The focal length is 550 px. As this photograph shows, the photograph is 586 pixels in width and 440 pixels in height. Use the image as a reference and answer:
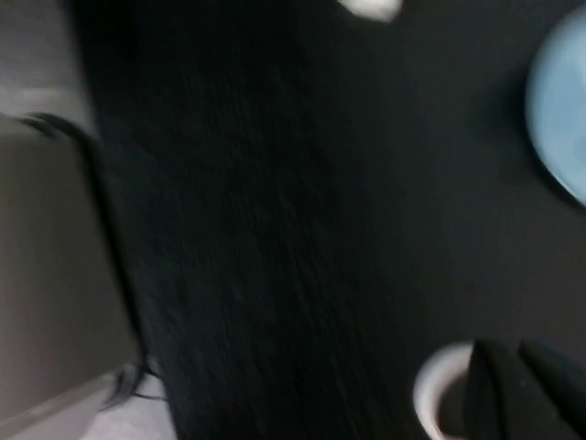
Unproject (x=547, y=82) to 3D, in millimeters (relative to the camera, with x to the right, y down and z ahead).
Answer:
(224, -123, 477)

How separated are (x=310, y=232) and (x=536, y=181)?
20.1 centimetres

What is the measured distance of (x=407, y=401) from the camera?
0.467 metres

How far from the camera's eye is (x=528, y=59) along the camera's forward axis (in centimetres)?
47.8

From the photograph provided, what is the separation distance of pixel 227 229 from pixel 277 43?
15.7 cm

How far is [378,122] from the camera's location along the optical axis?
462 mm

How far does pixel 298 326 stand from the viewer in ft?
1.484

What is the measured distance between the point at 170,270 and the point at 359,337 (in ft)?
0.538

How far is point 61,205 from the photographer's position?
0.648 metres

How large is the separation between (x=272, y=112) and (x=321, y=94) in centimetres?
4.4

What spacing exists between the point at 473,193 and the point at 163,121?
10.44 inches

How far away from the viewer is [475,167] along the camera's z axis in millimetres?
473

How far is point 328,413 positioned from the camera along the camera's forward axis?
1.499ft

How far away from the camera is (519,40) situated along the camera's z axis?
477 millimetres

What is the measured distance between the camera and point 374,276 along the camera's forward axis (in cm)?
46.2

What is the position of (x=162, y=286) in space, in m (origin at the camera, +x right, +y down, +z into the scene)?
(-0.097, 0.047, 0.438)

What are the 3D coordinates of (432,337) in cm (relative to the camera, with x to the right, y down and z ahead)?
(12.4, 9.4, 47.0)

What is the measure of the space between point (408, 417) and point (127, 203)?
29.0cm
